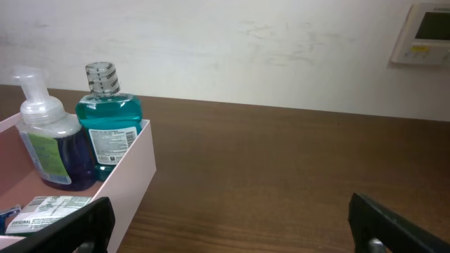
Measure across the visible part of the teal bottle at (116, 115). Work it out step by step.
Physical span ~ 7.5 cm
Edges: (83, 126), (141, 108)
Span in the image = sqrt((141 - 83)**2 + (126 - 108)**2) = 61 px
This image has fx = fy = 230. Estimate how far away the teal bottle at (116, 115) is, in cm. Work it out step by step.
Depth = focal length * physical span / span in the image = 230 * 7.5 / 61 = 28.3 cm
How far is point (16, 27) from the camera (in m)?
0.59
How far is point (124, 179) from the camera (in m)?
0.26
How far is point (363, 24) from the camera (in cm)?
51.1
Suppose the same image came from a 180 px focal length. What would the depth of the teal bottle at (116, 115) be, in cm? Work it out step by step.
Depth = focal length * physical span / span in the image = 180 * 7.5 / 61 = 22.1 cm
